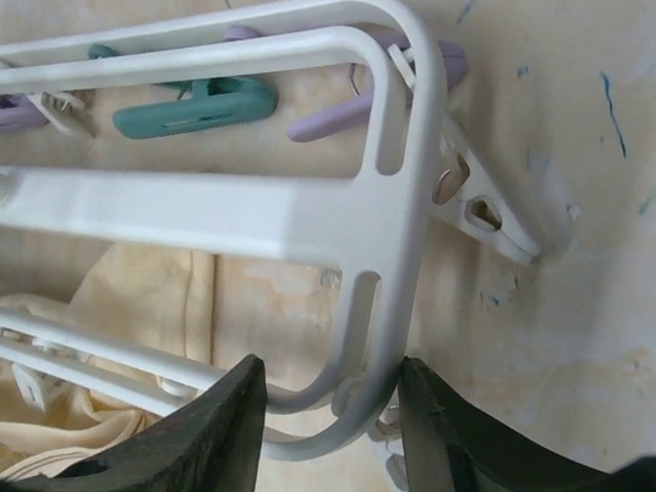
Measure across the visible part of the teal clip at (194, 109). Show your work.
True size ≈ 1.9 cm
Opposite edges: (191, 81), (197, 130)
Size in pixels = √((197 - 191)² + (130 - 81)²) = 49 px
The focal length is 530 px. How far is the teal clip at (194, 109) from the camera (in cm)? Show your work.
Distance from the camera = focal length · true size / size in pixels = 530 · 1.9 / 49 = 20.6 cm
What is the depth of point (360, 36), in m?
0.159
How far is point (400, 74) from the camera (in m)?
0.149
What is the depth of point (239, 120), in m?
0.203
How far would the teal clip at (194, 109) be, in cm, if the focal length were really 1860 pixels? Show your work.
Distance from the camera = focal length · true size / size in pixels = 1860 · 1.9 / 49 = 72.1 cm
